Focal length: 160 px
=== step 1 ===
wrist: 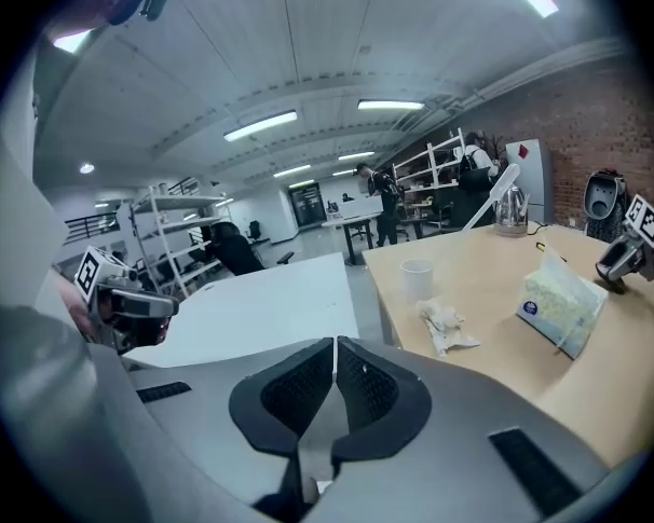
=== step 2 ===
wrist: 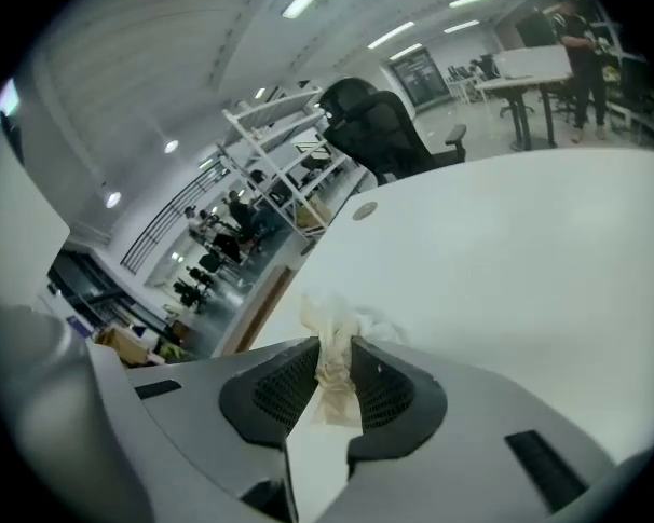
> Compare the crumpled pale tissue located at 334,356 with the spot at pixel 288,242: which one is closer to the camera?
That would be the crumpled pale tissue located at 334,356.
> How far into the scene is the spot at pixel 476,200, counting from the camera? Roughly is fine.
Maybe 6 inches.
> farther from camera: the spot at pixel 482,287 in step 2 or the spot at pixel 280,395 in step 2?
I'd go with the spot at pixel 482,287 in step 2.
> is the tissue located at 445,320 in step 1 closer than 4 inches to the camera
No.
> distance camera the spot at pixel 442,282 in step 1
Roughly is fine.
Approximately 13 inches.
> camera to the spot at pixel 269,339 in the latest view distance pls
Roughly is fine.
Approximately 10 inches.
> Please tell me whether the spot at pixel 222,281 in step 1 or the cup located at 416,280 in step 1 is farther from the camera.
I'd go with the spot at pixel 222,281 in step 1.
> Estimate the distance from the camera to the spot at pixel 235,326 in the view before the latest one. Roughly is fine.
I'd estimate 15 inches.
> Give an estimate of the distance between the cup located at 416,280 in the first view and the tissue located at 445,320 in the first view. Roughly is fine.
Approximately 4 inches.
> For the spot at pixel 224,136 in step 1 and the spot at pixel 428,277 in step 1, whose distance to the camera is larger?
It's the spot at pixel 224,136 in step 1.
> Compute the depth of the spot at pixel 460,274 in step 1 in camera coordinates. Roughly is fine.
It's about 13 inches away.
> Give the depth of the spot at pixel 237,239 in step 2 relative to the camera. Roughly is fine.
Roughly 123 inches.
